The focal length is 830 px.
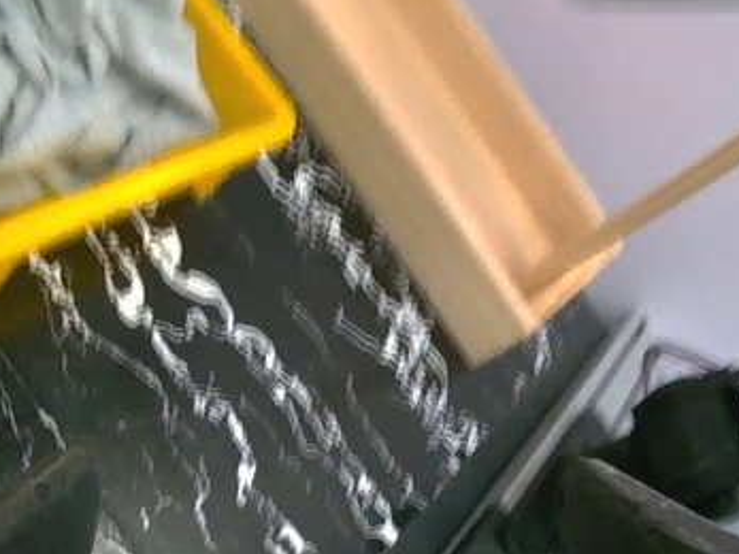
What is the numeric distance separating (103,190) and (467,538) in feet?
0.964

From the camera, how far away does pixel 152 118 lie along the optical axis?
0.408m

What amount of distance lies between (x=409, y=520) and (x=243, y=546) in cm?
11.9

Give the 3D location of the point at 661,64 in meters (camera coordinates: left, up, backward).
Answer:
(-0.260, 0.187, -0.768)

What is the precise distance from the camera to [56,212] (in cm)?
32.1

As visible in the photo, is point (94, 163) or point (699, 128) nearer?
point (94, 163)

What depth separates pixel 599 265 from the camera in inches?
26.64

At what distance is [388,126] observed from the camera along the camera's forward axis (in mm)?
570

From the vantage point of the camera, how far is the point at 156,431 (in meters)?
0.375

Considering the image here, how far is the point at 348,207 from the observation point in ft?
1.900

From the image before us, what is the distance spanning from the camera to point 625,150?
0.803 meters

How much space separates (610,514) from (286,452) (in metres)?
0.315

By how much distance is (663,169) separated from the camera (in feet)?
2.599

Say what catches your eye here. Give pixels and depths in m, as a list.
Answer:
- yellow bin (96,201): 0.338 m

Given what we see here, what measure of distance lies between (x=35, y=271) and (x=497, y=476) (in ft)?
1.061

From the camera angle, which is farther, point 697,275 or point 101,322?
point 697,275

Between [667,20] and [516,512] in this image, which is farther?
[667,20]

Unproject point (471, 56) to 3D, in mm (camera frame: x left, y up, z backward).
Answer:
(-90, 194, -762)
